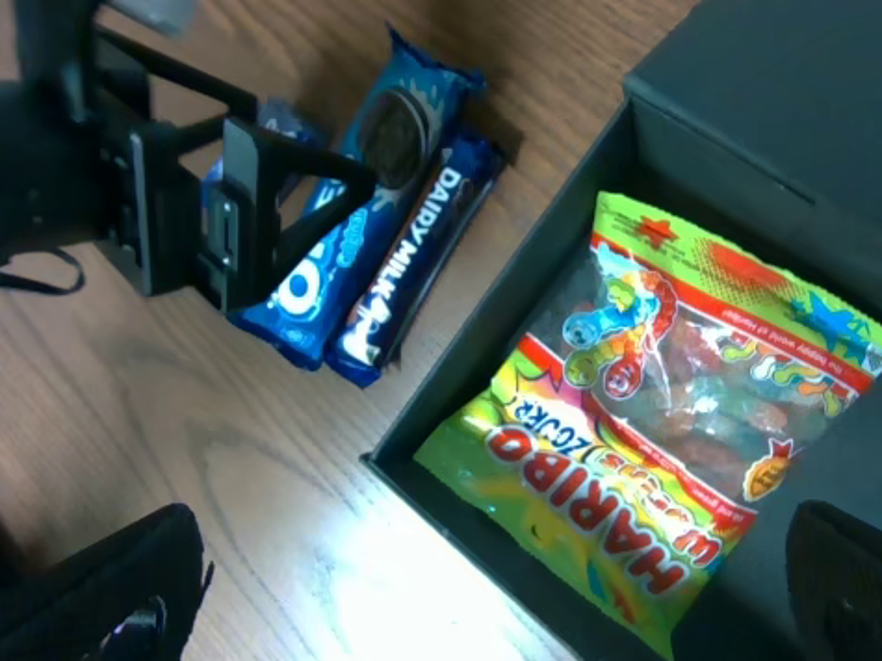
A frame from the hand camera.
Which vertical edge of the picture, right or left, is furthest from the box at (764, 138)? Left.
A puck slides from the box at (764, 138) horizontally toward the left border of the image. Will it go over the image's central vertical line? Yes.
